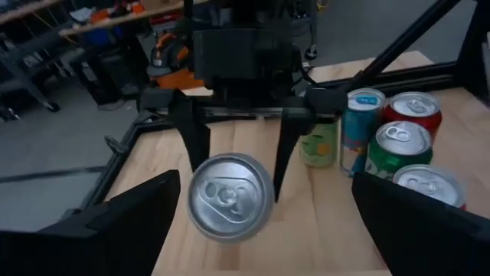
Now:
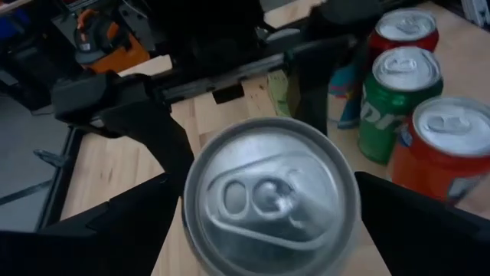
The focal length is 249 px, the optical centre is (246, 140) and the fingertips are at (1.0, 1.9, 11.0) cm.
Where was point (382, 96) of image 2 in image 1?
[379, 155]
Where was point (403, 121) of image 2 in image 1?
[391, 177]
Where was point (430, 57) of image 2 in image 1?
[425, 133]
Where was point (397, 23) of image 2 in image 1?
[408, 101]
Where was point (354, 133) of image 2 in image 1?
[351, 180]
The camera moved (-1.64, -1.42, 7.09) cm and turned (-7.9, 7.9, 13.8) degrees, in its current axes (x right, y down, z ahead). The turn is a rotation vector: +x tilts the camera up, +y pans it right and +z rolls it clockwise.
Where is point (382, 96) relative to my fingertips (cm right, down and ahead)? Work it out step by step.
Same point in image 1: (379, 155)
Lens distortion: small
Corrected for the turn = (379, 155) rotated by (7.9, -7.9, -13.8) degrees = (335, 94)
Parallax in x = 335 - 382 = -47 px
Pixels from centre = 335 - 246 = 89 px
Depth = (focal length * move right - pixels from centre * move ahead) / parallax = (249 * (-1.64) - 89 * 7.09) / (-47) = (-408.36 - 631.01) / (-47) = -1039.37 / (-47) = 22.1 cm
Right of the camera = (x - centre x) * depth / focal length = (382 - 246) * 22.1 / 249 = 12.1 cm
Down from the camera = (y - centre y) * depth / focal length = (96 - 140) * 22.1 / 249 = -3.9 cm
Offset = (right, down, depth) - fingertips = (12.1, -3.9, 22.1) - (1.0, 1.9, 11.0) = (11.1, -5.8, 11.1) cm
Would the fingertips close on that exact spot? no
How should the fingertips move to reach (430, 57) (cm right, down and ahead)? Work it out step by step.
Same point in image 1: (425, 133)
Lens distortion: small
Corrected for the turn = (425, 133) rotated by (7.9, -7.9, -13.8) degrees = (371, 64)
Parallax in x = 371 - 430 = -59 px
Pixels from centre = 371 - 246 = 125 px
Depth = (focal length * move right - pixels from centre * move ahead) / parallax = (249 * (-1.64) - 125 * 7.09) / (-59) = (-408.36 - 886.25) / (-59) = -1294.61 / (-59) = 21.9 cm
Right of the camera ~ 16.4 cm
Down from the camera ~ -7.4 cm
Offset = (right, down, depth) - fingertips = (16.4, -7.4, 21.9) - (1.0, 1.9, 11.0) = (15.4, -9.3, 10.9) cm
Would the fingertips close on that exact spot? no
